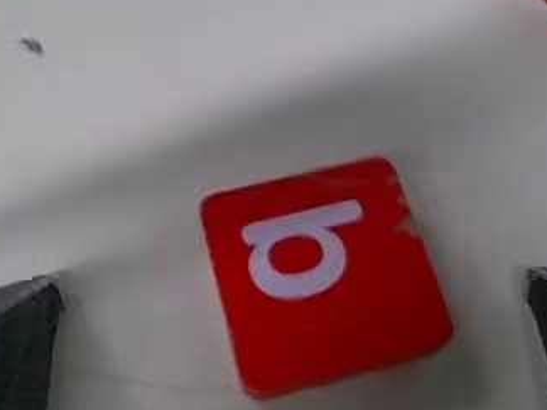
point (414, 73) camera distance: 12.2 cm
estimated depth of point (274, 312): 9.5 cm
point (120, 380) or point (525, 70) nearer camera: Point (120, 380)
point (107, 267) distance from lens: 10.2 cm
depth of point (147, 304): 10.0 cm
